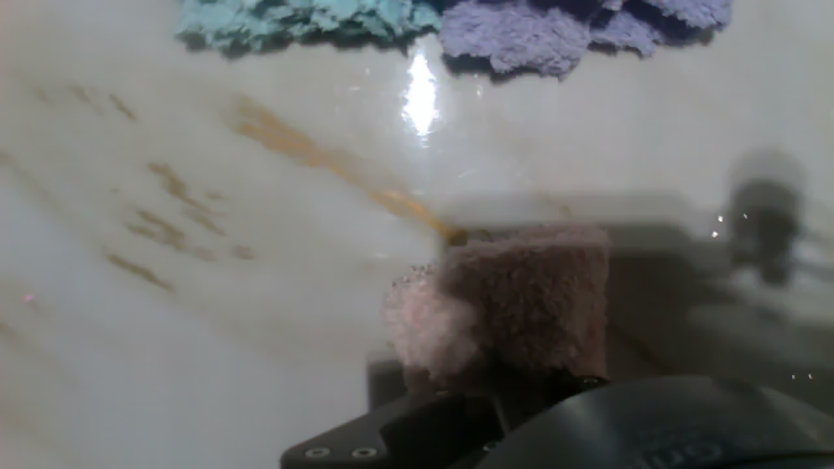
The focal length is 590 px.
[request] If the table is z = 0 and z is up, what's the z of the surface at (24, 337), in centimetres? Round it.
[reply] 0cm
